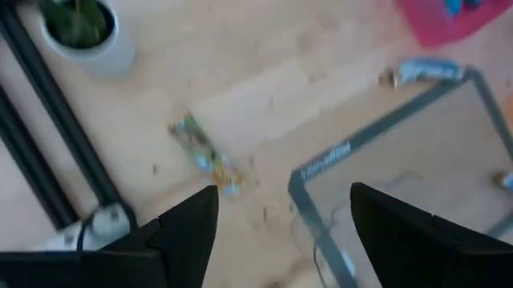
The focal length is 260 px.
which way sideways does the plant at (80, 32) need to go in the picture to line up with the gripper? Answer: Right.
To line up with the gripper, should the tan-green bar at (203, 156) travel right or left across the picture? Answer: Right.
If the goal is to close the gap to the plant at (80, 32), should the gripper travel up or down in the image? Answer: Up.
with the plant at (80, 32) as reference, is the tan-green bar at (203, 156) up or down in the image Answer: Down.
